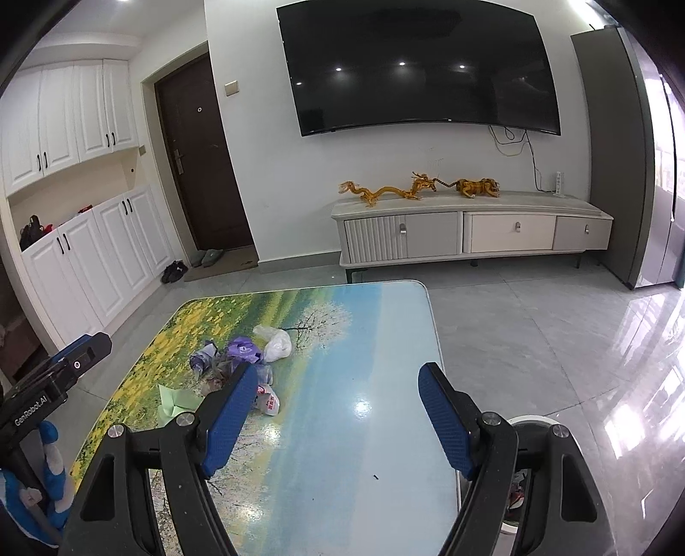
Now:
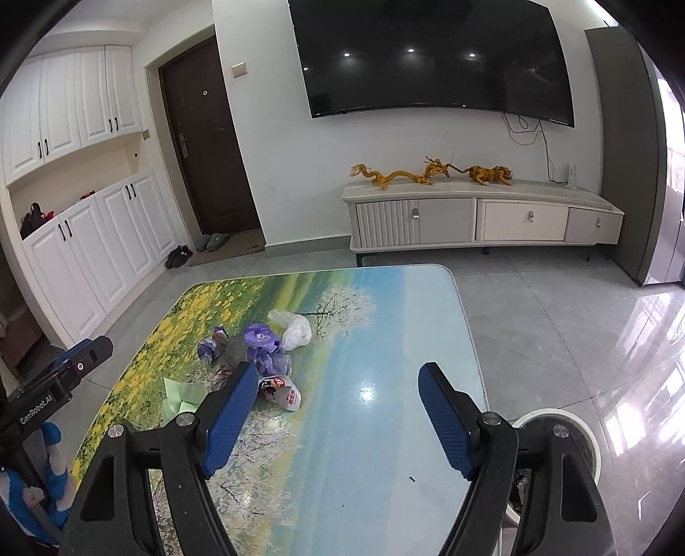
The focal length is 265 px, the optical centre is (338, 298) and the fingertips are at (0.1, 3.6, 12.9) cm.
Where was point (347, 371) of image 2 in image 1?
[322, 380]
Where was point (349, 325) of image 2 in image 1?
[327, 339]
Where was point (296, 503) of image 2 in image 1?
[272, 496]
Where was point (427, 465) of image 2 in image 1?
[390, 465]
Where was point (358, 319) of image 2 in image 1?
[335, 333]
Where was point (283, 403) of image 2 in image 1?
[264, 409]
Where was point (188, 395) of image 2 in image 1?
[181, 401]
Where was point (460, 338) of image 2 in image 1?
[429, 349]
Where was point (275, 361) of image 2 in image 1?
[258, 371]
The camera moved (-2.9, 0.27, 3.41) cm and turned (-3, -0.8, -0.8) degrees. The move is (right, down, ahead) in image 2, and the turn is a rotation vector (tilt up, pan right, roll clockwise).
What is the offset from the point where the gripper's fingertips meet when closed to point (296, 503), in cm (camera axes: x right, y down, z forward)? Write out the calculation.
In image 1: (272, 496)
Lens distortion: noticeable, but triangulation still works here
Corrected for the turn = (272, 496) rotated by (3, 0.8, 0.8) degrees = (276, 474)
Disparity in y = 474 − 503 = -29 px
Pixels from centre = 474 − 298 = 176 px
Depth = (focal length × move down − pixels from centre × move ahead) / disparity = (265 × 0.27 − 176 × 3.41) / (-29) = (71.55 − 600.16) / (-29) = -528.61 / (-29) = 18.2 cm
Right of the camera ≈ -3.7 cm
Down from the camera ≈ 18.5 cm
Offset = (right, down, depth) − fingertips = (-3.7, 18.5, 18.2) − (0.1, 3.6, 12.9) = (-3.8, 14.9, 5.3) cm
Between the fingers? no
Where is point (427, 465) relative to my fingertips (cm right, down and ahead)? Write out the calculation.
In image 1: (390, 465)
Lens distortion: too large to triangulate
Depth by eye ≈ 20.1 cm
Right of the camera ≈ 8.4 cm
Down from the camera ≈ 15.8 cm
Offset = (right, down, depth) − fingertips = (8.4, 15.8, 20.1) − (0.1, 3.6, 12.9) = (8.3, 12.2, 7.2) cm
Between the fingers? no
